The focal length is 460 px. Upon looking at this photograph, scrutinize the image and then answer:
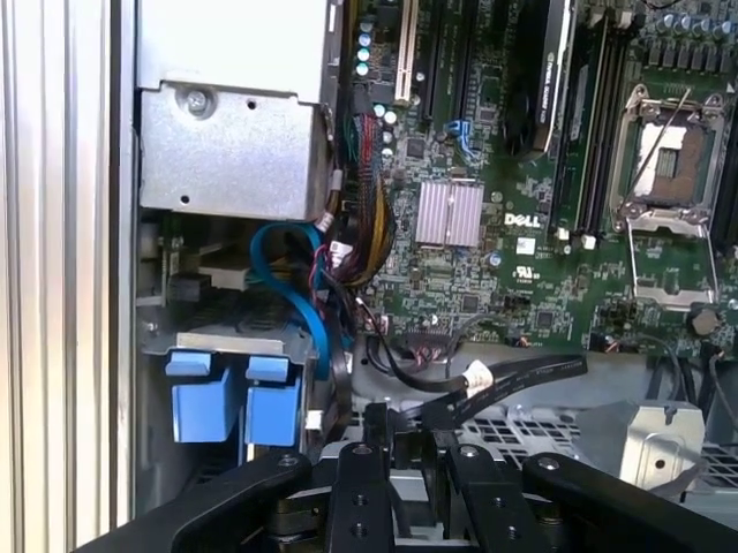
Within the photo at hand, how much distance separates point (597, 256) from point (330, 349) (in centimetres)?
21.7

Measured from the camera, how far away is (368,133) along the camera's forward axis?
0.780 ft

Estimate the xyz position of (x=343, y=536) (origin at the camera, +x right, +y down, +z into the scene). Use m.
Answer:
(-0.005, 0.044, 0.078)

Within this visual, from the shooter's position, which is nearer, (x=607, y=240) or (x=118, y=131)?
(x=118, y=131)

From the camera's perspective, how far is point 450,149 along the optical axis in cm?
31.2

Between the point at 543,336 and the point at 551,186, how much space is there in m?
0.111

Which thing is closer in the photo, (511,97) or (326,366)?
(326,366)

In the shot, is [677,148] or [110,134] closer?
[110,134]

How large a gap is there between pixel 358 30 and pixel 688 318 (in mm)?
317

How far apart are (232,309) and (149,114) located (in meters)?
0.109

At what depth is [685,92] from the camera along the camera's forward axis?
31.4 cm

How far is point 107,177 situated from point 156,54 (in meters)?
0.047

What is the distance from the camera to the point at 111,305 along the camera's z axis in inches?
6.71

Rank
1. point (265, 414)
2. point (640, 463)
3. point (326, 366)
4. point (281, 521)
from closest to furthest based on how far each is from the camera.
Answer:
point (281, 521), point (265, 414), point (326, 366), point (640, 463)

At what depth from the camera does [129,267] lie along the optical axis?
17.0cm

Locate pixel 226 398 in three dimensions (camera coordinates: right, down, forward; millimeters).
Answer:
(-62, 51, 197)

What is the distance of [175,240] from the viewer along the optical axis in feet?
0.652

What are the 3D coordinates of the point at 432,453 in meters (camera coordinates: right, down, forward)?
(0.018, 0.048, 0.128)

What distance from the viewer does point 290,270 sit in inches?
10.47

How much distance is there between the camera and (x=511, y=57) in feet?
0.981

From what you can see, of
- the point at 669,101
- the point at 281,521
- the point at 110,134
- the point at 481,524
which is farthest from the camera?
the point at 669,101

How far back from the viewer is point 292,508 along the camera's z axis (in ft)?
0.335

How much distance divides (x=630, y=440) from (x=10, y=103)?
1.507 feet
